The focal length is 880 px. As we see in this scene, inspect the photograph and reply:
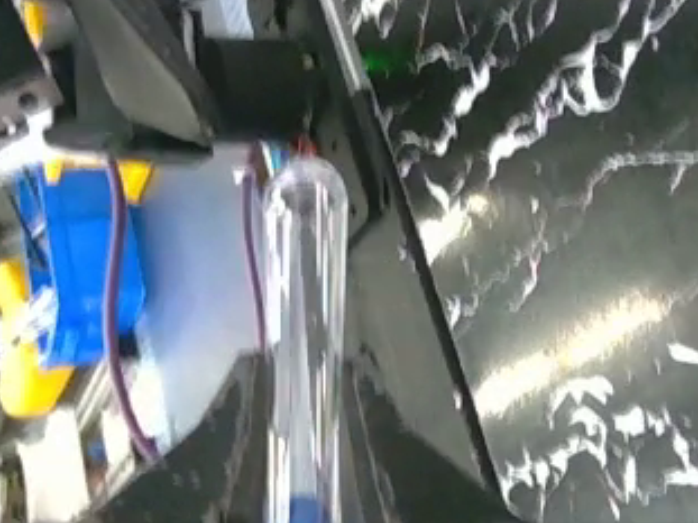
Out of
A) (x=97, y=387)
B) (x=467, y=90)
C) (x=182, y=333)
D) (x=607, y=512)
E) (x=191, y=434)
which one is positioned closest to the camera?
(x=191, y=434)

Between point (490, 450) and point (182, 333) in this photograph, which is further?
point (182, 333)

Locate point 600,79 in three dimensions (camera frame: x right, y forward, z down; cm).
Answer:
(9.2, 32.6, -6.7)

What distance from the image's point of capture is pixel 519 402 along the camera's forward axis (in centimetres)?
37.9

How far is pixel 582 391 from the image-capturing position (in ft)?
1.134

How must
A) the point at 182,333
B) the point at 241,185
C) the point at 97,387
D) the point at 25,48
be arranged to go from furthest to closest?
the point at 97,387
the point at 182,333
the point at 241,185
the point at 25,48

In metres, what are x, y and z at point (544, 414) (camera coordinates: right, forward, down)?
(0.080, 0.367, 0.063)

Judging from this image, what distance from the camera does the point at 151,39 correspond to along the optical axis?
20.2 cm

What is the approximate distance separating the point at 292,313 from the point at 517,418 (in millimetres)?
270

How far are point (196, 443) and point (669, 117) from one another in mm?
246

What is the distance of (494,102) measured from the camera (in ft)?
1.247

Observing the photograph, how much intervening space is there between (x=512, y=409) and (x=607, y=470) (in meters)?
0.056

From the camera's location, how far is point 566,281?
349 millimetres

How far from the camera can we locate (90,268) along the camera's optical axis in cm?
82.9

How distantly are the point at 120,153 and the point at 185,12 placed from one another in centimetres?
8.1

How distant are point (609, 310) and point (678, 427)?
0.160 ft

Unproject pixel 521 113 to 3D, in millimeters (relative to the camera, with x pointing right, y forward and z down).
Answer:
(71, 365, -61)

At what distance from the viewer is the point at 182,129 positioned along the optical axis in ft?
0.687

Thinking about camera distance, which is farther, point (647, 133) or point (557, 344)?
point (557, 344)

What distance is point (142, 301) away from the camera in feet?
2.803

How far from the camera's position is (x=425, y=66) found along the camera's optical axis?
1.386ft

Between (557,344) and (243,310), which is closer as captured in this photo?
(557,344)

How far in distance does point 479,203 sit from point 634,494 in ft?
0.456
